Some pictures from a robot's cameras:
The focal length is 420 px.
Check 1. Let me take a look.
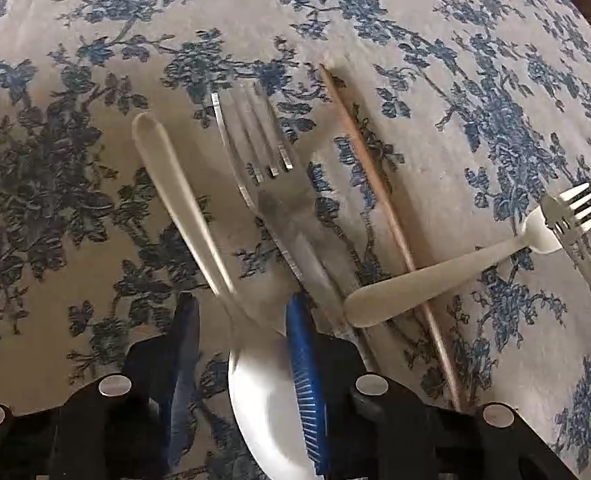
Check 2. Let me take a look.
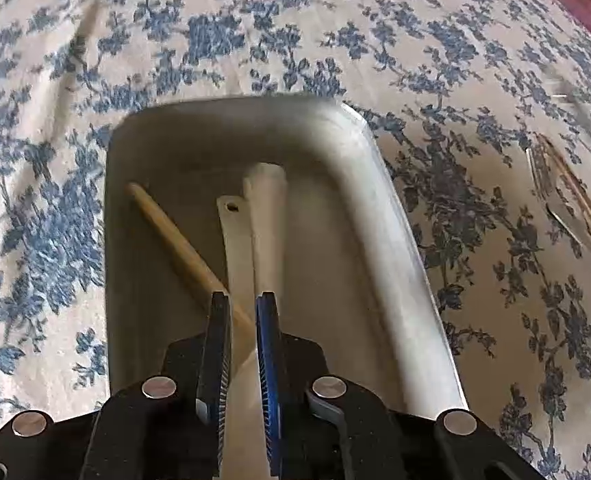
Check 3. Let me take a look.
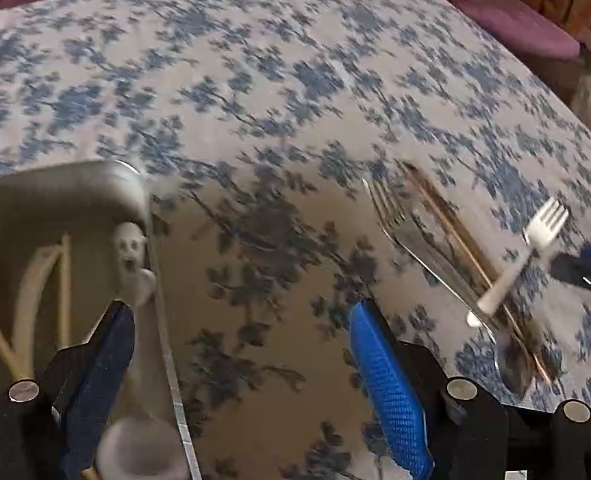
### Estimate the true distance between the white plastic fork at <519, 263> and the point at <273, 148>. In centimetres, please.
It's about 21.3 cm.

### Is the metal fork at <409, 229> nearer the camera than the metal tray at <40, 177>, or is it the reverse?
The metal tray is nearer the lens.

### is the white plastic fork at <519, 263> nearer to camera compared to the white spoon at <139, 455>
No

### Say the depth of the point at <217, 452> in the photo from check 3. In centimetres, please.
19.1 cm, roughly.

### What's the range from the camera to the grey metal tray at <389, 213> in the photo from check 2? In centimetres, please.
Roughly 18.3 cm.

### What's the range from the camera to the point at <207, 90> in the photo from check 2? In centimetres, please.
About 26.7 cm.

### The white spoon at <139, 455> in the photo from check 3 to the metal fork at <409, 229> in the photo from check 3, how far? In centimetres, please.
Roughly 22.5 cm.

